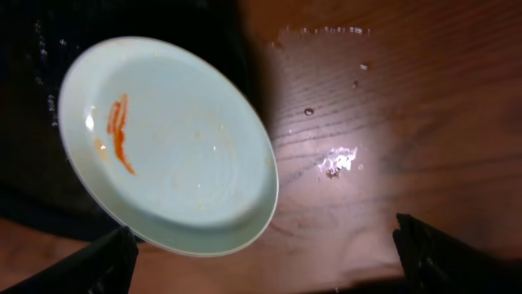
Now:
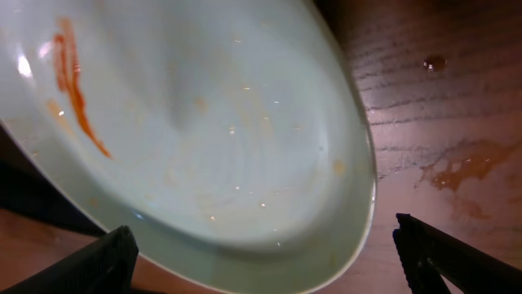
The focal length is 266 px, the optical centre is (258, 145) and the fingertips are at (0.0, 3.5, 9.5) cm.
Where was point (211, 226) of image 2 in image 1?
[202, 213]
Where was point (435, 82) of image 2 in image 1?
[311, 120]
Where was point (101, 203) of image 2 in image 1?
[125, 209]
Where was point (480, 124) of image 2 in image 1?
[338, 139]
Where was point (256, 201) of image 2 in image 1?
[229, 190]
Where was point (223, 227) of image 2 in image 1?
[210, 213]
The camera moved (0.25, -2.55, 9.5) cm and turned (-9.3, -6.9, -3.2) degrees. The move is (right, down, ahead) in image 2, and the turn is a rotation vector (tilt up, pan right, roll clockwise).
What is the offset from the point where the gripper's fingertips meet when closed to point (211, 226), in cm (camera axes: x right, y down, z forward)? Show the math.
Same point in image 1: (202, 213)
Lens distortion: small
With the camera's turn undone = (202, 213) rotated by (9.3, 6.9, 3.2) degrees = (234, 165)
Shift in y = 165 - 226 = -61 px
Pixels from centre = 165 - 145 = 20 px
Depth = (focal length · move down - pixels from centre · move ahead) / shift = (266 · (-2.55) - 20 · 9.5) / (-61) = (-678.3 - 190) / (-61) = -868.3 / (-61) = 14.2 cm
Right of the camera = (x - centre x) · depth / focal length = (211 - 258) · 14.2 / 266 = -2.5 cm
Down from the camera = (y - centre y) · depth / focal length = (226 - 145) · 14.2 / 266 = 4.3 cm
From the fingertips = (right, down, depth) - fingertips = (-2.5, 4.3, 14.2) - (0.0, 3.5, 9.5) = (-2.5, 0.8, 4.7) cm
Between the fingers? no
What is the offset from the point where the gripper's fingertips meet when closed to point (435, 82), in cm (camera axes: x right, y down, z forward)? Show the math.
Same point in image 1: (311, 120)
Lens distortion: small
With the camera's turn undone = (311, 120) rotated by (9.3, 6.9, 3.2) degrees = (350, 78)
Shift in x = 350 - 435 = -85 px
Pixels from centre = 350 - 258 = 92 px
Depth = (focal length · move right - pixels from centre · move ahead) / shift = (266 · 0.25 - 92 · 9.5) / (-85) = (66.5 - 874) / (-85) = -807.5 / (-85) = 9.5 cm
Right of the camera = (x - centre x) · depth / focal length = (435 - 258) · 9.5 / 266 = 6.3 cm
Down from the camera = (y - centre y) · depth / focal length = (82 - 145) · 9.5 / 266 = -2.2 cm
From the fingertips = (right, down, depth) - fingertips = (6.3, -2.2, 9.5) - (0.0, 3.5, 9.5) = (6.3, -5.7, 0.0) cm
Between the fingers? no
